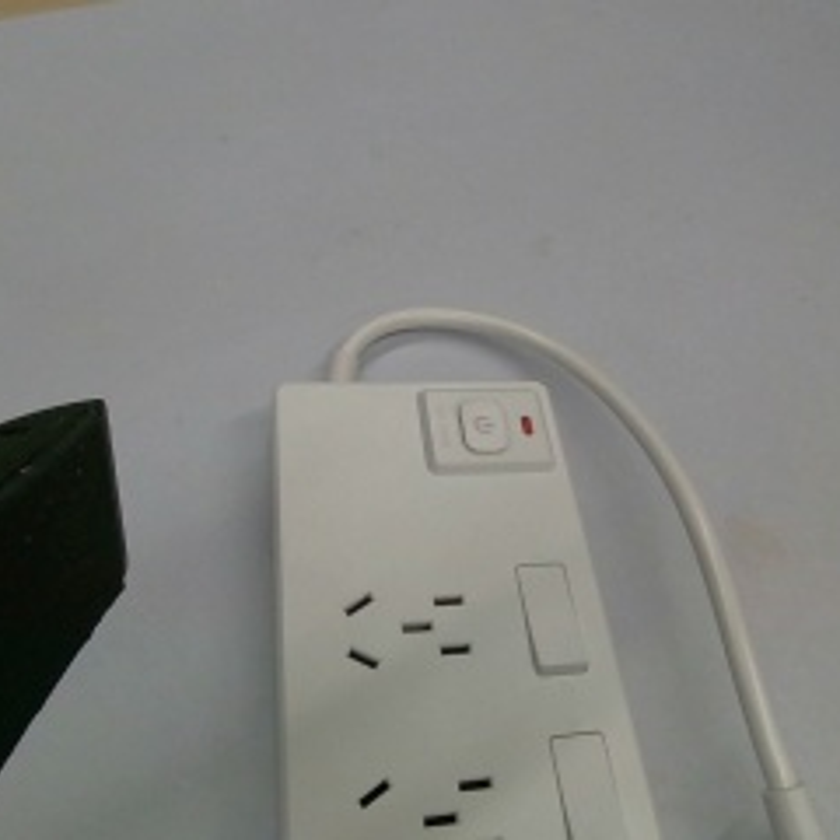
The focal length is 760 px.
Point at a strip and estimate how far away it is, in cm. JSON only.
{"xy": [449, 631], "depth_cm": 19.2}
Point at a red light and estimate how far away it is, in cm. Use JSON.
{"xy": [530, 425], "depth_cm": 22.9}
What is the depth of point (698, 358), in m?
0.293
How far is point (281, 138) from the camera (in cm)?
32.3
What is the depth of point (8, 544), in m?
0.070
